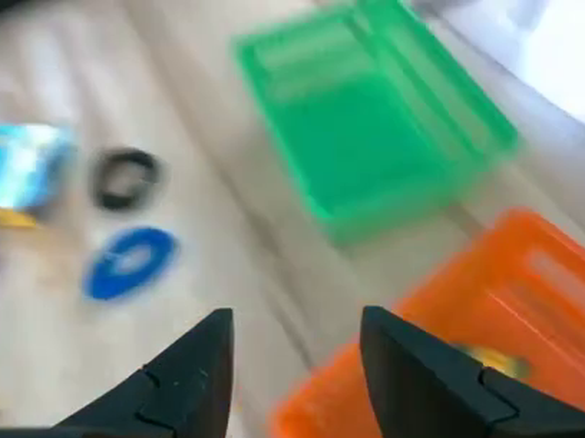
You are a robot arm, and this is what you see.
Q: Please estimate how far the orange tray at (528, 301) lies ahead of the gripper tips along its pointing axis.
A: Around 4.8 inches.
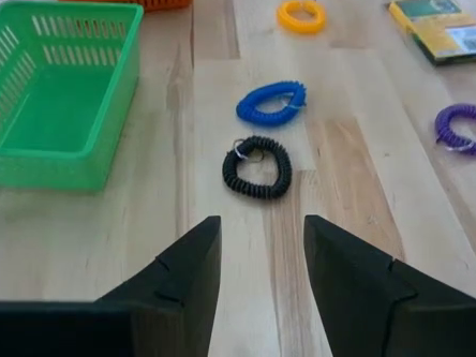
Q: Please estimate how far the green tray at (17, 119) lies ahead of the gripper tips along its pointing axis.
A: Around 6.7 inches.
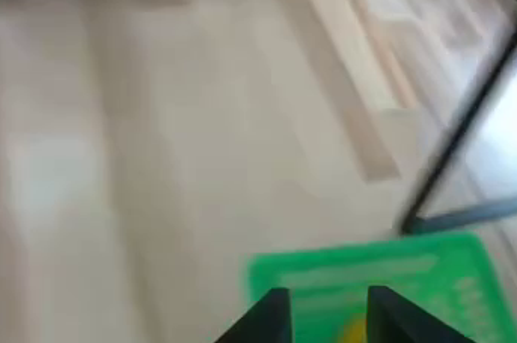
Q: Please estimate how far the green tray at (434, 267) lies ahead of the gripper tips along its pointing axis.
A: Around 4.8 inches.
